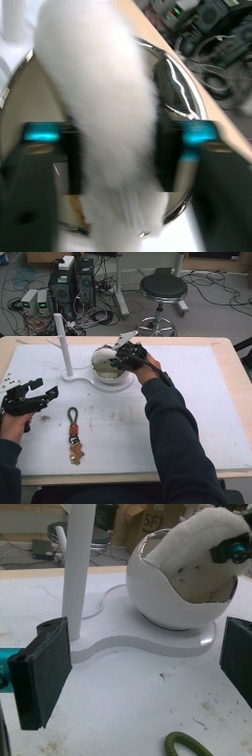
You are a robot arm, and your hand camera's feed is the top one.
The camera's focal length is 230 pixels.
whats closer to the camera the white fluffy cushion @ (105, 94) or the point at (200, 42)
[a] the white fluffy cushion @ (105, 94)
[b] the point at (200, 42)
[a] the white fluffy cushion @ (105, 94)
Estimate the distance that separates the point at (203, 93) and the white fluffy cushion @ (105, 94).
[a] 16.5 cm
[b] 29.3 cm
[b] 29.3 cm
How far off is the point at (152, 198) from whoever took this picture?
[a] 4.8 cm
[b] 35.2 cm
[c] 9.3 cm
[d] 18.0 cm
[c] 9.3 cm
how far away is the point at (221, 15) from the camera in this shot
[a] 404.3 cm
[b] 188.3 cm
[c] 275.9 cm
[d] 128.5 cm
[d] 128.5 cm
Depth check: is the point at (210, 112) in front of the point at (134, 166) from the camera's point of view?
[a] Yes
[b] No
[b] No
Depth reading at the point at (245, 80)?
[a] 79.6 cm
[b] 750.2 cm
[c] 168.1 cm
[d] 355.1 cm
[c] 168.1 cm
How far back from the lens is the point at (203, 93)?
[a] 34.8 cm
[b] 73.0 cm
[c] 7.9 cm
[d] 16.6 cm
[a] 34.8 cm
